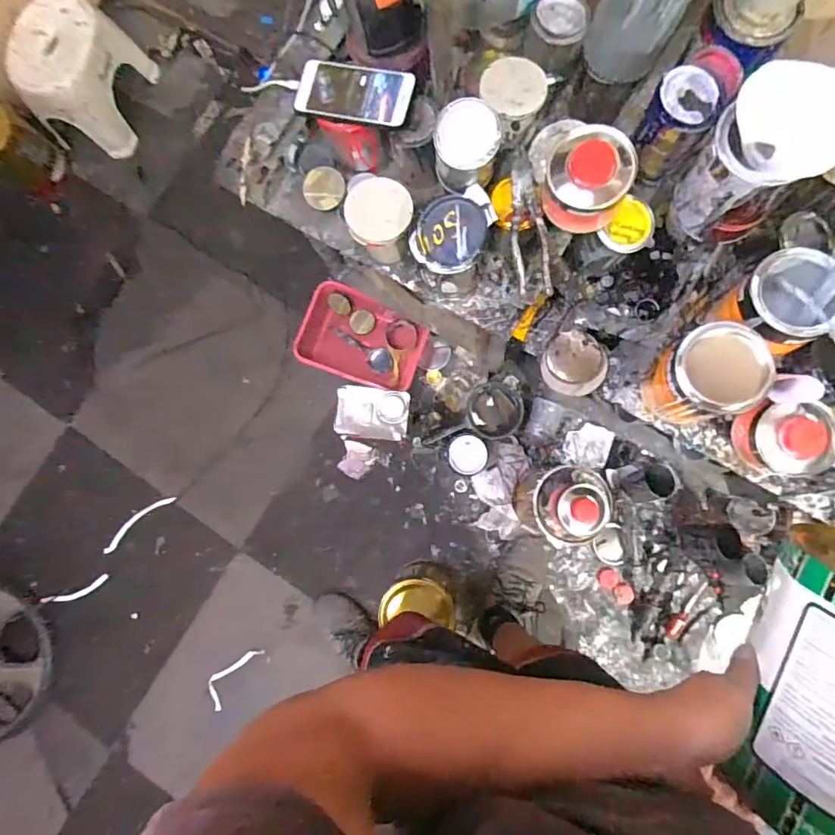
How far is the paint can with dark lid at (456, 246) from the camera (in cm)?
68.4
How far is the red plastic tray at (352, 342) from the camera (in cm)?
131.5
